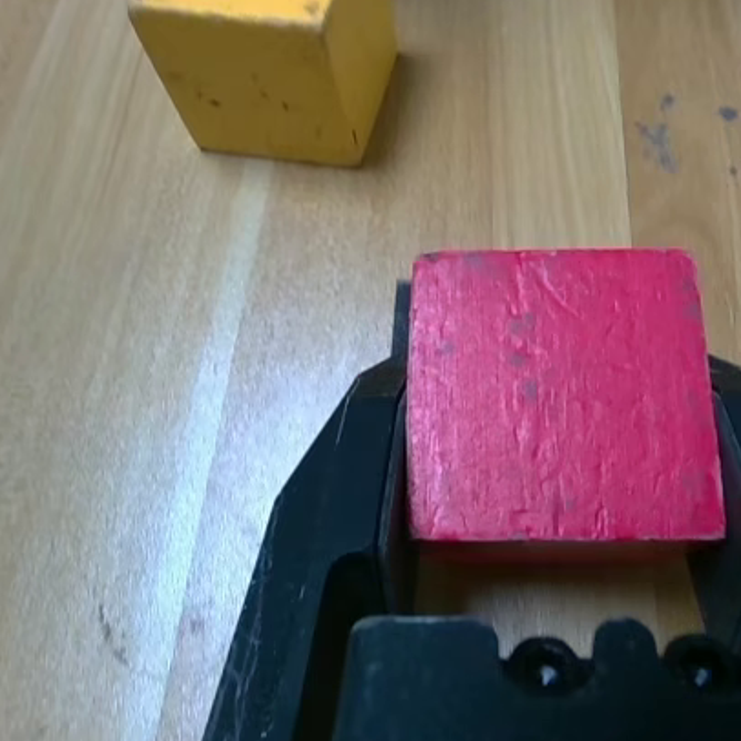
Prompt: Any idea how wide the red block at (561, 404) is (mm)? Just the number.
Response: 41

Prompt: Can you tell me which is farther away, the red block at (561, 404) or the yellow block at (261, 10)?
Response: yellow block

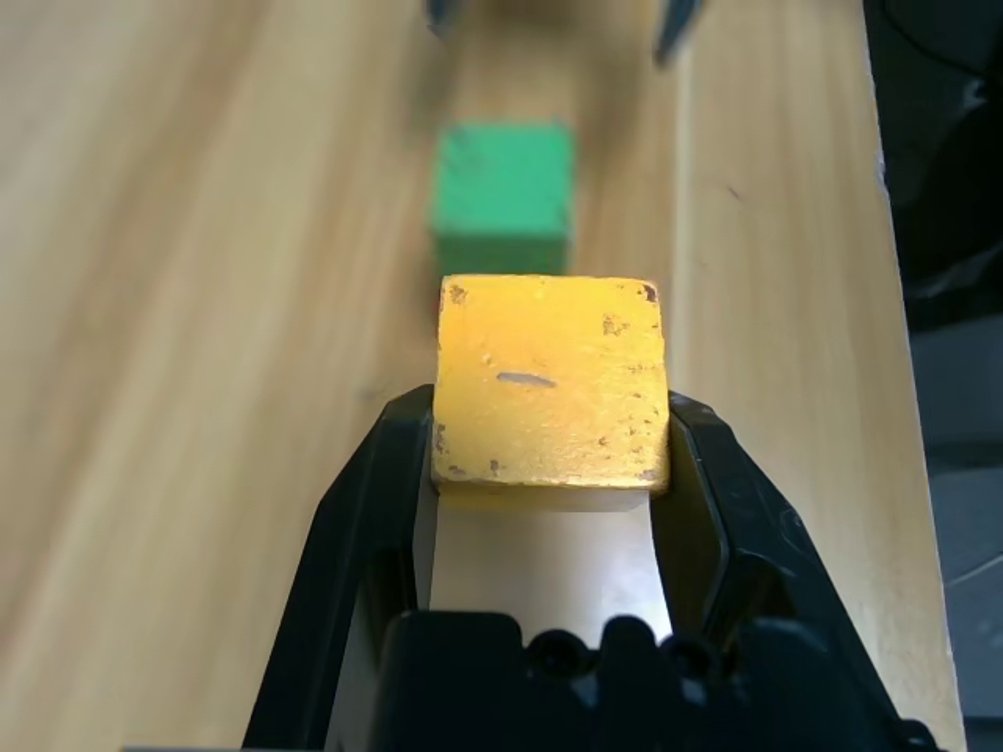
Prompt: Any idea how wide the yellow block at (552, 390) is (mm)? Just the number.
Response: 41

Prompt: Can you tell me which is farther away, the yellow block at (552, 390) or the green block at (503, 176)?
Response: green block

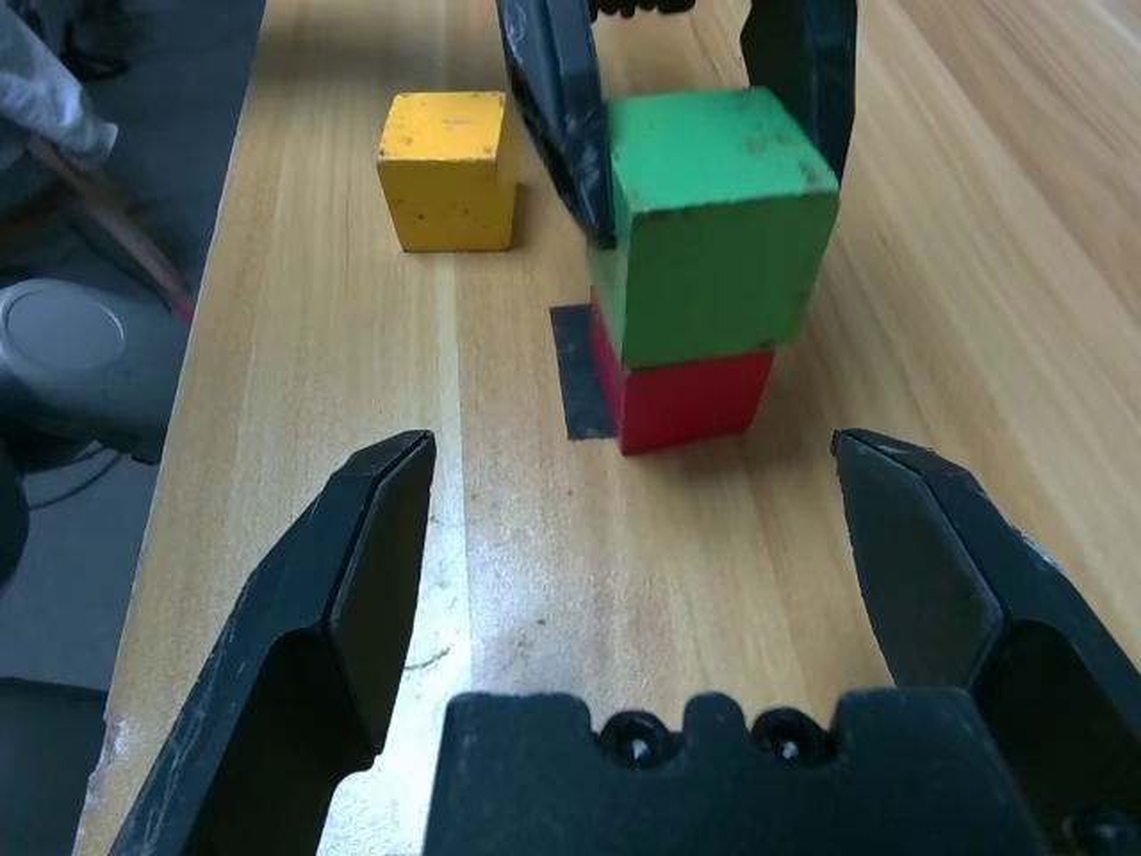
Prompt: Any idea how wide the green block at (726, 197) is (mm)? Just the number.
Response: 41

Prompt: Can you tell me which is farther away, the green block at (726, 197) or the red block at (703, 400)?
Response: red block

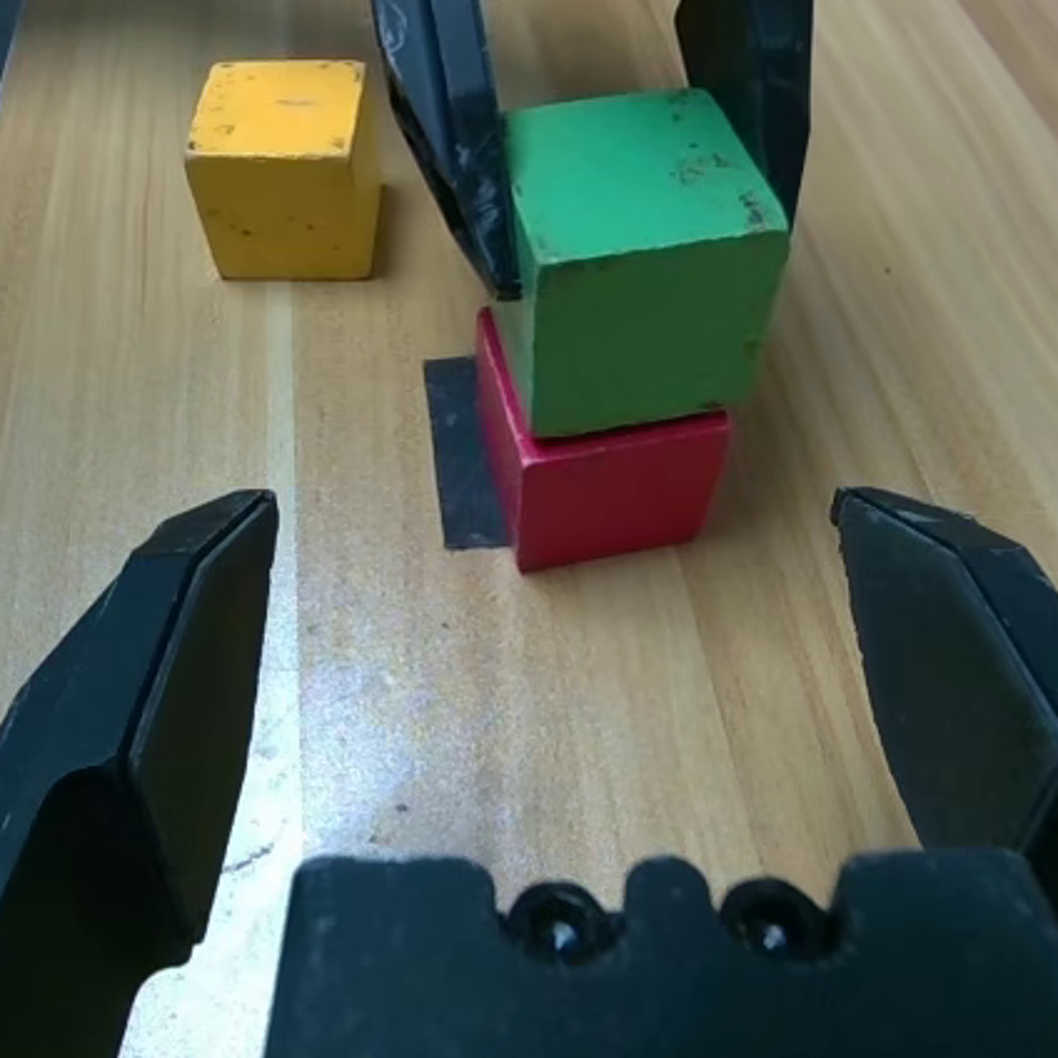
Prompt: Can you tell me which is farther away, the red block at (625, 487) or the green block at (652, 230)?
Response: red block

